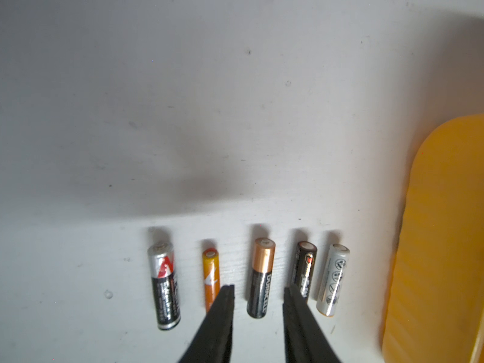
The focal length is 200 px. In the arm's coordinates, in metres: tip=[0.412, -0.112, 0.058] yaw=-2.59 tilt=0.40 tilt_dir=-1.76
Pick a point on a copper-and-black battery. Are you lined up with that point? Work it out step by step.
Copper-and-black battery: at (262, 274)
Where the gripper would land: (243, 247)
Gap right in the picture ≈ 0.010 m
Gap up in the picture ≈ -0.013 m
Picture right, in the arm's axes = (cos(yaw), sin(yaw)) = (cos(-2.59), sin(-2.59)) = (-0.852, -0.524)
Picture up, in the arm's axes = (-sin(yaw), cos(yaw)) = (0.524, -0.852)
Move = gap right × picture right + gap up × picture up = 0.010 × (-0.852, -0.524) + (-0.013) × (0.524, -0.852) = (-0.015, 0.006) m
Goal = tip + move = (0.412, -0.112) + (-0.015, 0.006) = (0.397, -0.106) m
Distance to move = √((-0.015)² + 0.006²) = 0.016 m
Lined up (within 0.02 m)? 0.016 < 0.02, so yes
